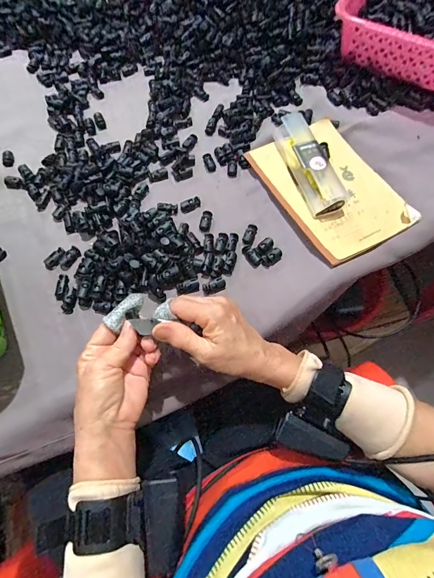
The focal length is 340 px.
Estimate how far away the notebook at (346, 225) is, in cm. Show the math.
Opposite edges: (270, 142), (362, 254)
True span ≈ 19.8 cm
Span in pixels = √((362 - 270)² + (254 - 142)²) = 145 px
Distance from the camera = focal length · true span / span in pixels = 340 · 19.8 / 145 = 46.4 cm
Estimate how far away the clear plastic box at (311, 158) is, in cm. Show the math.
Opposite edges: (284, 115), (334, 211)
True span ≈ 14.8 cm
Span in pixels = √((334 - 284)² + (211 - 115)²) = 108 px
Distance from the camera = focal length · true span / span in pixels = 340 · 14.8 / 108 = 46.6 cm
